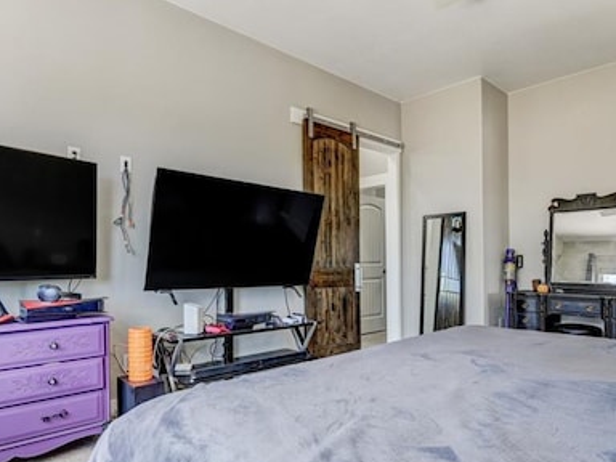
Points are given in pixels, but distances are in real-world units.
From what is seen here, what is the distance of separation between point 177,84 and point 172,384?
82.3 inches

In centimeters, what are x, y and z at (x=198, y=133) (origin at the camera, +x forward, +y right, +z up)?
(347, -80, 71)

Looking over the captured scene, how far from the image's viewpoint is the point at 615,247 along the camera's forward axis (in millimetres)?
3815

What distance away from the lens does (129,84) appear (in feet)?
10.3

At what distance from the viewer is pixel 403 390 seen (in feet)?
3.99

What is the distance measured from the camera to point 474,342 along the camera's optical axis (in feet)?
6.18

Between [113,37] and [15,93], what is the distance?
0.74 metres

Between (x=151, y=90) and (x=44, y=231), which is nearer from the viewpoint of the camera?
(x=44, y=231)

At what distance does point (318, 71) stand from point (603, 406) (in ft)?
12.5

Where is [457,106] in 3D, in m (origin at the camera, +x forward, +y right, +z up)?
(4.57, 1.53, 1.24)

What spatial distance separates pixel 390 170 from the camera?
5062mm

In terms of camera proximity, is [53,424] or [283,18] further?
[283,18]

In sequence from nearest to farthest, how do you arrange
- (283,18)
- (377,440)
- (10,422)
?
(377,440), (10,422), (283,18)

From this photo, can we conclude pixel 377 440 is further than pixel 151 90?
No

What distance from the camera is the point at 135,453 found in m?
1.03

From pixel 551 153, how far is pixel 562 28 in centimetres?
129

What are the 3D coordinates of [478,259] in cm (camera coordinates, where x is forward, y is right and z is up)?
(426, 166, -28)

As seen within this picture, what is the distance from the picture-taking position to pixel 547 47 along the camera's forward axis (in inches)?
149

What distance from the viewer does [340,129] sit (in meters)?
4.43

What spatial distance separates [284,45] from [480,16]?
1.56m

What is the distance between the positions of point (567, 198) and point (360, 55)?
2.38 m

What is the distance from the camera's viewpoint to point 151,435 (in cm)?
103

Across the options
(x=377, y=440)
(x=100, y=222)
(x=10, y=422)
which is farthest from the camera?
(x=100, y=222)
